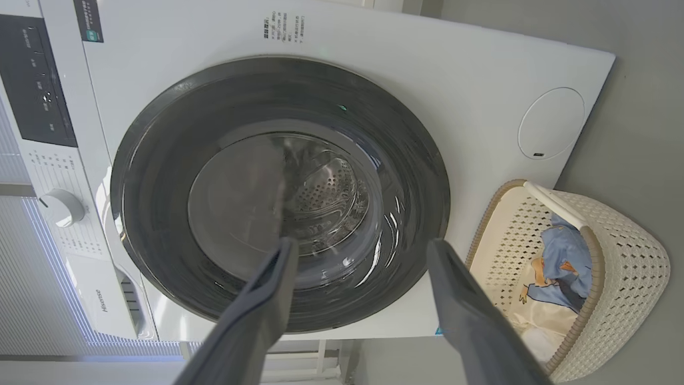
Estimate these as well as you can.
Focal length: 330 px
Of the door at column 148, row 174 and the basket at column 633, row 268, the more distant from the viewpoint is the door.
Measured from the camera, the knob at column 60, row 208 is 43.1 centimeters away.
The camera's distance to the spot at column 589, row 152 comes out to 50.0 centimeters.
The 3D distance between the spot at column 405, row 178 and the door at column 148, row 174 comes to 32.9 centimeters.
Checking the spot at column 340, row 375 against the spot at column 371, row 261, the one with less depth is the spot at column 371, row 261.
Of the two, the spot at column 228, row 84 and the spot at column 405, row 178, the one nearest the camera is the spot at column 228, row 84.
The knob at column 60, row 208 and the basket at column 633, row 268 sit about 69.5 centimeters from each other.
